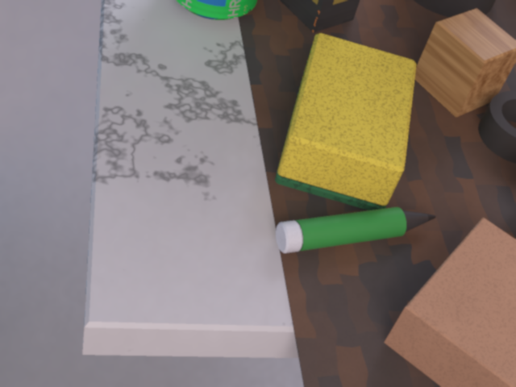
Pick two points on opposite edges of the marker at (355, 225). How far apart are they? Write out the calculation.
True span ≈ 1.5 cm
Opposite edges: (354, 213), (357, 242)
Span in the image = √((357 - 354)² + (242 - 213)²) = 29 px
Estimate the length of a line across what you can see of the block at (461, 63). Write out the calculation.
True span ≈ 6.0 cm
Opposite edges: (434, 97), (495, 23)
Span in the image = √((495 - 434)² + (97 - 23)²) = 96 px
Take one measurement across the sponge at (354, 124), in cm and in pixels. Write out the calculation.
True span ≈ 6.4 cm
Opposite edges: (294, 107), (407, 139)
Span in the image = √((407 - 294)² + (139 - 107)²) = 117 px
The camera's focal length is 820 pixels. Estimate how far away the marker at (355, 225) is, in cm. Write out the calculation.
Depth = focal length · true span / span in the image = 820 · 1.5 / 29 = 42.4 cm
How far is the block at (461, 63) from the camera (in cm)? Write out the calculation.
Depth = focal length · true span / span in the image = 820 · 6.0 / 96 = 51.2 cm
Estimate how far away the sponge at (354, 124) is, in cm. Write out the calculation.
Depth = focal length · true span / span in the image = 820 · 6.4 / 117 = 44.9 cm
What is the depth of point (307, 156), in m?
0.437
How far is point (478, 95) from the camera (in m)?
0.522
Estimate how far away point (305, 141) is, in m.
0.431
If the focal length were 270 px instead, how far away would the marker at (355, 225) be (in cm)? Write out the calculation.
Depth = focal length · true span / span in the image = 270 · 1.5 / 29 = 14.0 cm
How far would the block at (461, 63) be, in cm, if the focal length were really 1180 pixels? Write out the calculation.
Depth = focal length · true span / span in the image = 1180 · 6.0 / 96 = 73.8 cm
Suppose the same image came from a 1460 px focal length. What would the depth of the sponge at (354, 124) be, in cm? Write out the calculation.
Depth = focal length · true span / span in the image = 1460 · 6.4 / 117 = 79.9 cm
